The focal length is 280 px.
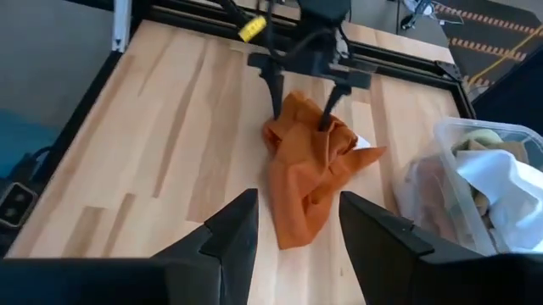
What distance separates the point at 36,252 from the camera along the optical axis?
1.053 feet

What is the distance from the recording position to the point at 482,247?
11.08 inches

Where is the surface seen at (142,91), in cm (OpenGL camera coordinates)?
(-23.0, 10.9, -47.6)

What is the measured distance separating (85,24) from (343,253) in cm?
198.0

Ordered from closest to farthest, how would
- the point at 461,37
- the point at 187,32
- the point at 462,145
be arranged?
the point at 462,145 < the point at 187,32 < the point at 461,37

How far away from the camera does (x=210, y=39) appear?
1.917ft

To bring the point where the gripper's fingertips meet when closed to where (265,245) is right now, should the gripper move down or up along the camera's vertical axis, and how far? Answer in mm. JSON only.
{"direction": "down", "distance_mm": 110}

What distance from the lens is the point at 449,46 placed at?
8.049 feet

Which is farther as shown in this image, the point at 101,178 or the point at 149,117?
the point at 149,117

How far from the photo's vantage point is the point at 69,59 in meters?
1.48

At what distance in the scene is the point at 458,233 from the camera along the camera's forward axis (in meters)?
0.33

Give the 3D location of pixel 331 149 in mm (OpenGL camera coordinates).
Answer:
(88, 6, -429)

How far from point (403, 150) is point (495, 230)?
252 millimetres

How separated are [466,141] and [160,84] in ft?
1.61

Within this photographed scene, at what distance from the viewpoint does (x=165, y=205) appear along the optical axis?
38.2cm

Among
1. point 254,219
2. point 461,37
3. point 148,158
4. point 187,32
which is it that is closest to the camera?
point 254,219

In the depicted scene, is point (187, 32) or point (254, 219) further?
point (187, 32)

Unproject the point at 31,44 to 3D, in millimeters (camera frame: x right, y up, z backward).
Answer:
(-1318, 592, -1473)

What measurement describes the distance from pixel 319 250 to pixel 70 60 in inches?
67.63

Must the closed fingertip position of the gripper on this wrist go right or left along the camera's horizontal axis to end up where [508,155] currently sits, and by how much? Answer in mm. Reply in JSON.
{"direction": "right", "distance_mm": 231}

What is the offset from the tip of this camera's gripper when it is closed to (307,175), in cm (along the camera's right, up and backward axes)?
(3.5, -1.2, -27.4)

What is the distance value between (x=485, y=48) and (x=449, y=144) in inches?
116.57

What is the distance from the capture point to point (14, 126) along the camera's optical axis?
70.8cm

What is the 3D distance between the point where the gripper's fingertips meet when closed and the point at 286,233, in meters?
0.29

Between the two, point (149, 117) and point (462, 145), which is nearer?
point (462, 145)

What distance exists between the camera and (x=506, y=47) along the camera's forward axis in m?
2.63

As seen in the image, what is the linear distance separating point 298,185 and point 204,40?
1.272 ft
